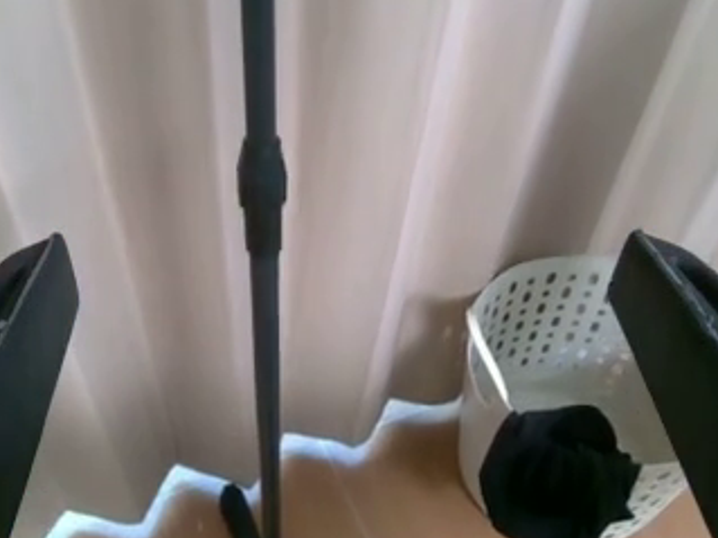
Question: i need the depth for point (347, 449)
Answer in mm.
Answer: Around 1283 millimetres

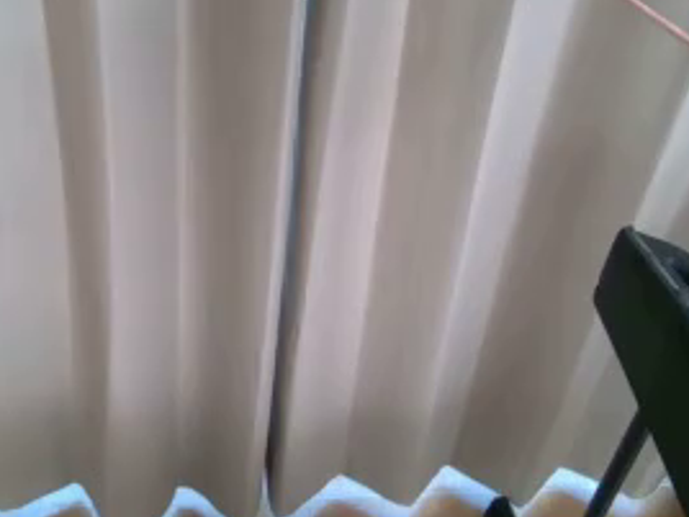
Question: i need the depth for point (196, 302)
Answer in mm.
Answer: Around 1042 millimetres

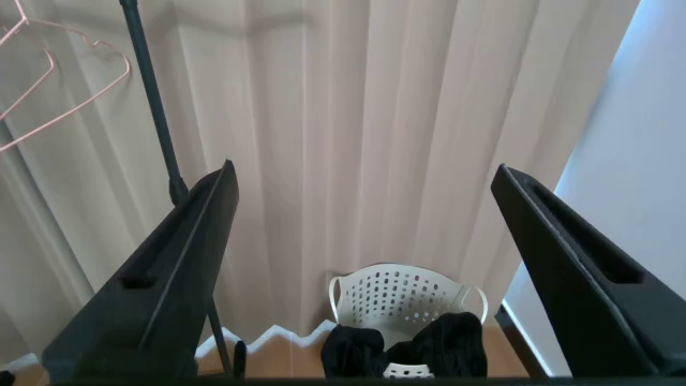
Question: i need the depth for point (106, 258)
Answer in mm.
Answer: Around 958 millimetres

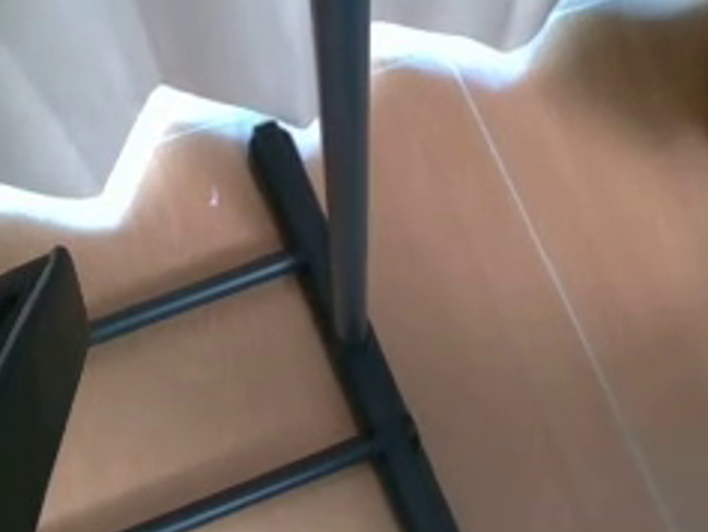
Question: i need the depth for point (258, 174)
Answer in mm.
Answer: Around 833 millimetres

